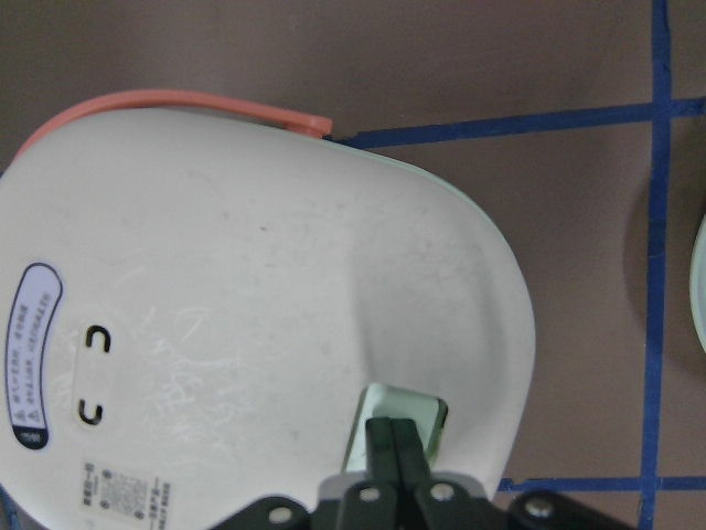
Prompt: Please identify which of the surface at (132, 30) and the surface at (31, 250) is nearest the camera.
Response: surface at (31, 250)

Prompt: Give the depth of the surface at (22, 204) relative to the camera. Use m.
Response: 0.154

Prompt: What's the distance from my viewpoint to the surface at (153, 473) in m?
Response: 0.161

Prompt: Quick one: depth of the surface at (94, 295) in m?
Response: 0.153

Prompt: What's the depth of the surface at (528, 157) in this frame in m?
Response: 0.303

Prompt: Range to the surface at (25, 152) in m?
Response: 0.157

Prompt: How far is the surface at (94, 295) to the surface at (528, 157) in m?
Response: 0.246

